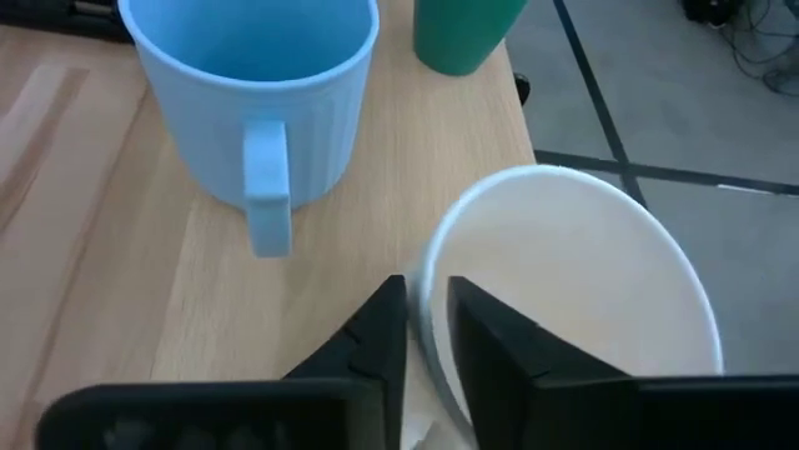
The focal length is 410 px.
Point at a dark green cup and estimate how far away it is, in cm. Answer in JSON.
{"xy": [462, 26], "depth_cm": 24.9}
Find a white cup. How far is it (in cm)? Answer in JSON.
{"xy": [544, 235], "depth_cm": 15.9}
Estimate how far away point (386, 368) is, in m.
0.061
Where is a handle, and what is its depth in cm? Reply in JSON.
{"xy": [267, 200], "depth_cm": 12.1}
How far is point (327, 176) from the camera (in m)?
0.188
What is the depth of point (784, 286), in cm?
163.5
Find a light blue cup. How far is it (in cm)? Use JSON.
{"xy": [256, 63], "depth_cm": 19.6}
